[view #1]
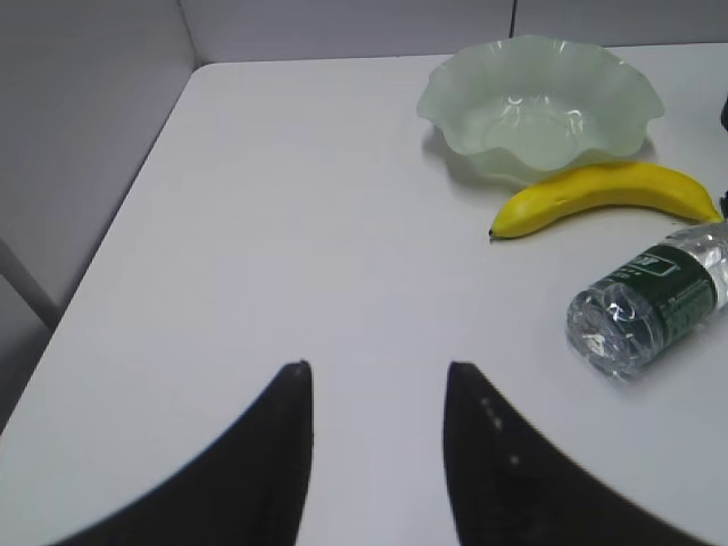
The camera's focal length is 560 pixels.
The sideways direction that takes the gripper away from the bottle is left.
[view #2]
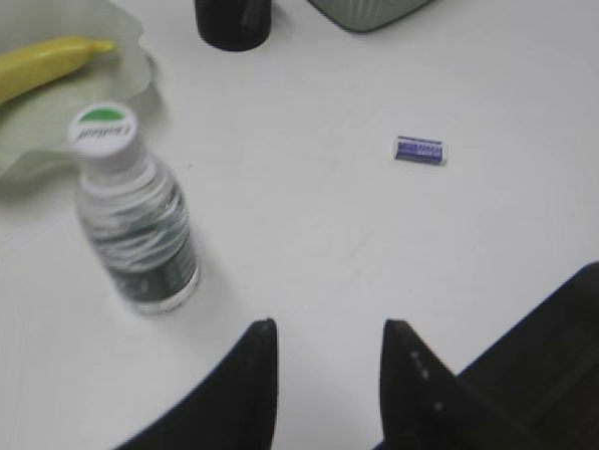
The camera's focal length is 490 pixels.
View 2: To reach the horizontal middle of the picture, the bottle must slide right.
